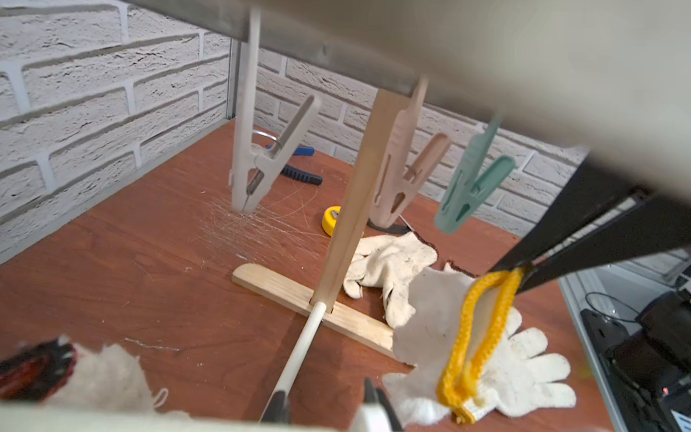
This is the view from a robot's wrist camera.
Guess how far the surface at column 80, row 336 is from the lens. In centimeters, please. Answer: The surface at column 80, row 336 sits about 29.0 centimeters away.
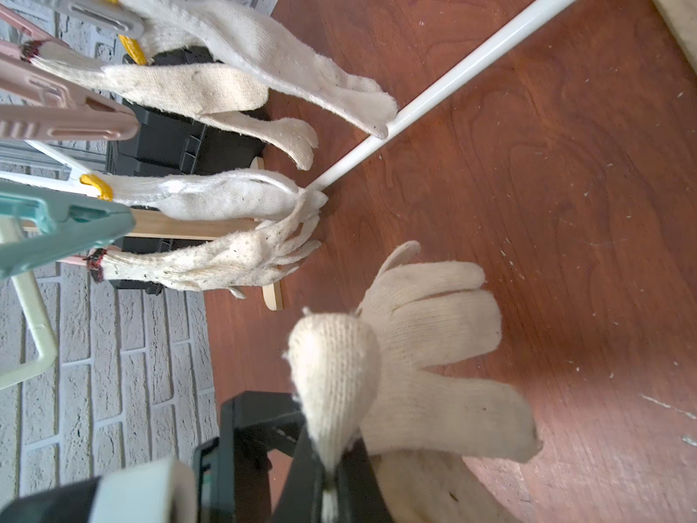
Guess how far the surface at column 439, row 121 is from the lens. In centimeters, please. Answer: The surface at column 439, row 121 sits about 24.5 centimeters away.
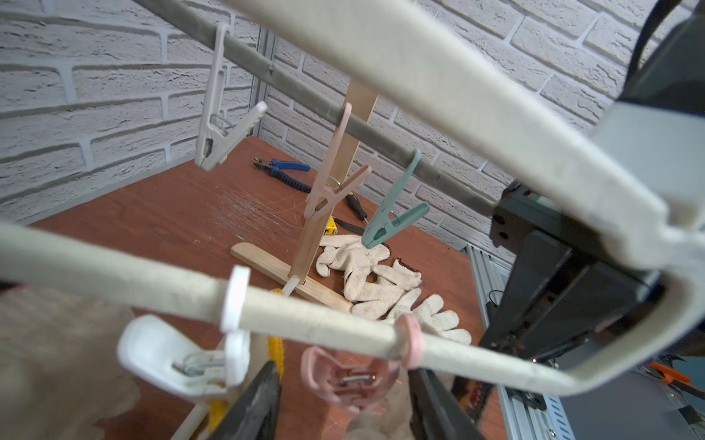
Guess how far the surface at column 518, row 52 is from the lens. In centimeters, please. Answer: The surface at column 518, row 52 sits about 50.3 centimeters away.
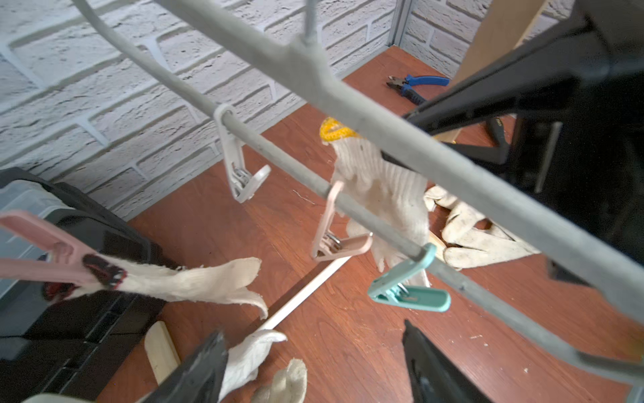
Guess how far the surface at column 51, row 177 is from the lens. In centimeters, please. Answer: The surface at column 51, row 177 sits about 33.2 centimeters away.
